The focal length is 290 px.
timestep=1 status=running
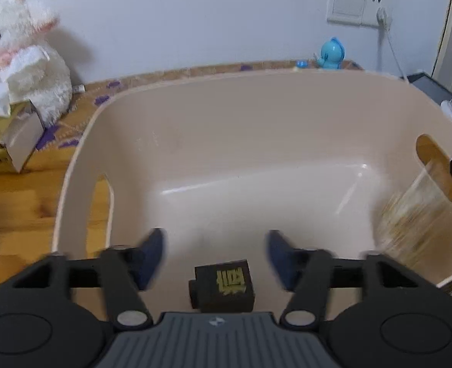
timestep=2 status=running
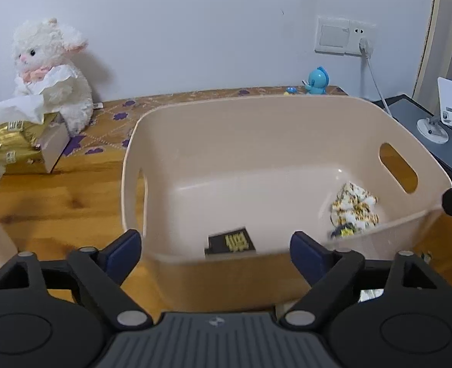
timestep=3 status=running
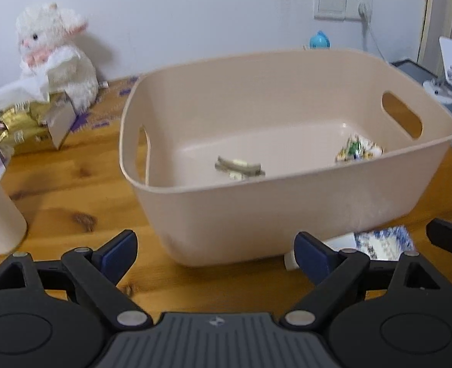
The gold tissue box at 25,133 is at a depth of 0.375 meters.
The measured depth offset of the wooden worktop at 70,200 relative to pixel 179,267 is 0.067 meters.
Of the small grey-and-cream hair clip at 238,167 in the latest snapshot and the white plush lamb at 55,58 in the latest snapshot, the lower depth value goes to the small grey-and-cream hair clip.
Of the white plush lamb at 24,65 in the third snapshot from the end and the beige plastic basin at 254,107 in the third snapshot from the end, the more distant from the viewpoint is the white plush lamb.
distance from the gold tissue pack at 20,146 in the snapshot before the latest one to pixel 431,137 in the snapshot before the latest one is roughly 0.849 meters
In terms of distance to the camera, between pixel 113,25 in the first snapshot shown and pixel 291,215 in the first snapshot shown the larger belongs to pixel 113,25 in the first snapshot shown.
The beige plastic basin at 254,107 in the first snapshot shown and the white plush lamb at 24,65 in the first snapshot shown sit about 0.336 meters from each other.
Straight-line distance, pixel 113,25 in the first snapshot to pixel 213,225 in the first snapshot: 0.396 meters.
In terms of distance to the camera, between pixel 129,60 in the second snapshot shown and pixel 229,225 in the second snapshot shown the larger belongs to pixel 129,60 in the second snapshot shown.
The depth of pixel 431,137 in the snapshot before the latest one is 0.555 meters.
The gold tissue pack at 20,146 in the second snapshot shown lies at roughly 0.367 meters from the camera.
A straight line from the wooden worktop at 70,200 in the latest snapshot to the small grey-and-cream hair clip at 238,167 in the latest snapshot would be 0.215 meters long.
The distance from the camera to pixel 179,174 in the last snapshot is 0.344 meters.
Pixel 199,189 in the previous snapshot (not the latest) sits 0.372 meters from the camera.
